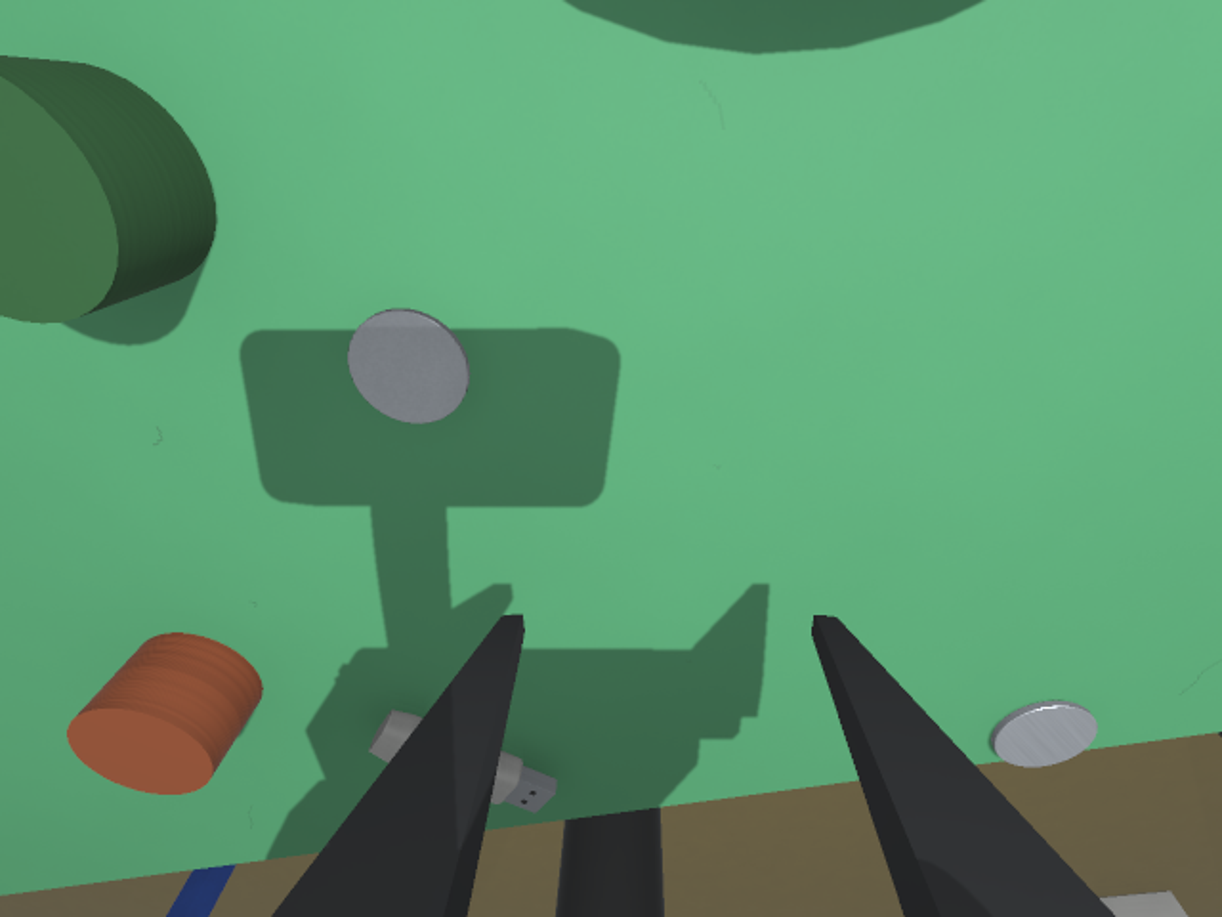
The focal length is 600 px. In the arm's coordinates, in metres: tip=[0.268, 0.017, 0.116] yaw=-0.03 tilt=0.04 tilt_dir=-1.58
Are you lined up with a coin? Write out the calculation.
Coin: at (409, 365)
Where the gripper would land: (661, 549)
Offset right in the picture ≈ -0.047 m
Offset up in the picture ≈ 0.046 m
Picture right, in the arm's axes = (cos(yaw), sin(yaw)) = (cos(-0.03), sin(-0.03)) = (1.000, -0.030)
Picture up, in the arm's axes = (-sin(yaw), cos(yaw)) = (0.030, 1.000)
Move = offset right · picture right + offset up · picture up = -0.047 · (1.000, -0.030) + 0.046 · (0.030, 1.000) = (-0.046, 0.047) m
Goal = tip + move = (0.268, 0.017) + (-0.046, 0.047) = (0.222, 0.064) m
Distance to move = √((-0.046)² + 0.047²) = 0.066 m
Lined up (within 0.02 m)? 0.066 ≥ 0.02, so no
